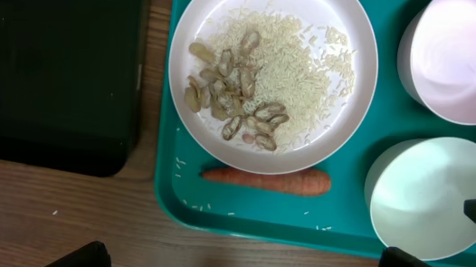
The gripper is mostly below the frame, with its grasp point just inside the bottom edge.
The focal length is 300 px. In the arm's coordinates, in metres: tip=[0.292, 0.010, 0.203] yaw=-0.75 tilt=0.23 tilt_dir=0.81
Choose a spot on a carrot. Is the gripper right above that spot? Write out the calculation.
Carrot: at (308, 182)
Where the gripper would land: (243, 142)
Offset right in the image ≈ 0.062 m
Offset up in the image ≈ -0.035 m
Image right, in the arm's axes = (cos(yaw), sin(yaw)) = (cos(-0.75), sin(-0.75)) = (0.732, -0.682)
Image up, in the arm's axes = (-sin(yaw), cos(yaw)) = (0.682, 0.732)
Move = offset right × image right + offset up × image up = 0.062 × (0.732, -0.682) + (-0.035) × (0.682, 0.732) = (0.022, -0.068) m
Target = tip + move = (0.292, 0.010) + (0.022, -0.068) = (0.314, -0.058) m
Length of the move = √(0.022² + (-0.068)²) = 0.071 m
Lined up (within 0.02 m)? 0.071 ≥ 0.02, so no
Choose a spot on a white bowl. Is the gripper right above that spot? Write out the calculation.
White bowl: at (436, 172)
Where the gripper would land: (243, 142)
Offset right in the image ≈ 0.201 m
Offset up in the image ≈ -0.030 m
Image right, in the arm's axes = (cos(yaw), sin(yaw)) = (cos(-0.75), sin(-0.75)) = (0.732, -0.682)
Image up, in the arm's axes = (-sin(yaw), cos(yaw)) = (0.682, 0.732)
Move = offset right × image right + offset up × image up = 0.201 × (0.732, -0.682) + (-0.030) × (0.682, 0.732) = (0.127, -0.159) m
Target = tip + move = (0.292, 0.010) + (0.127, -0.159) = (0.419, -0.149) m
Length of the move = √(0.127² + (-0.159)²) = 0.203 m
Lined up (within 0.02 m)? 0.203 ≥ 0.02, so no
